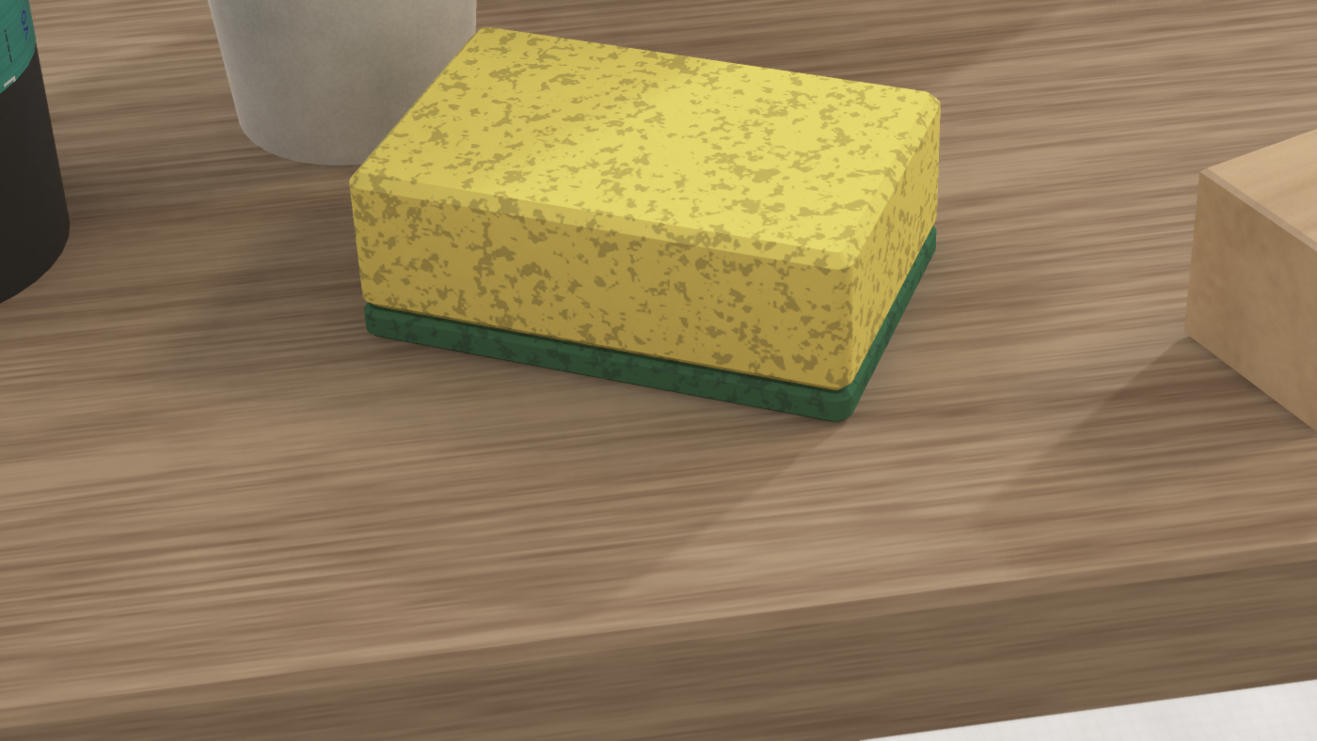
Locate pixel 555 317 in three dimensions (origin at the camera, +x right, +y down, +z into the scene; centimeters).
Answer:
(-1.8, -0.9, 46.7)

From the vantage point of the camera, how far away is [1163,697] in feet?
1.45

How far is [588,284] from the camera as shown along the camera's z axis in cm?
46.0

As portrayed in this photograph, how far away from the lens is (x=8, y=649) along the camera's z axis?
0.42 m

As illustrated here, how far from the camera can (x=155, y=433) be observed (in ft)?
1.52

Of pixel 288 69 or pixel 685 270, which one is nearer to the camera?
pixel 685 270

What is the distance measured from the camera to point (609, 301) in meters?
0.46

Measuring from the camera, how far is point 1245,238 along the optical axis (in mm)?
452

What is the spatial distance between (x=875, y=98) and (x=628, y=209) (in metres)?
0.06

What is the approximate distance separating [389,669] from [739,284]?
3.49 inches

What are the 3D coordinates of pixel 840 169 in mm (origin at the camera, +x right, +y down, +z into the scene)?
(31, -34, 462)

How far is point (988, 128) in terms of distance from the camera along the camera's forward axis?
21.17 inches

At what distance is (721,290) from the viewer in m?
0.45

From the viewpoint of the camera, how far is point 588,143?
472 mm

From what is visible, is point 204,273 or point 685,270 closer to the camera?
point 685,270

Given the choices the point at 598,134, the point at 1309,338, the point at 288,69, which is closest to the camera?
the point at 1309,338

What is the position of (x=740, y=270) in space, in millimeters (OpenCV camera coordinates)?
(14, -17, 447)

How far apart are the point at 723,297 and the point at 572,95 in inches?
2.25

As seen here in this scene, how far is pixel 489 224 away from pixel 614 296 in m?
0.03

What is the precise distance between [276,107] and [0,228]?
64 mm

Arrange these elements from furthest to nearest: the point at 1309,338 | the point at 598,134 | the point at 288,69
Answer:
the point at 288,69 → the point at 598,134 → the point at 1309,338

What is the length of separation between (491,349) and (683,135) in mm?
50
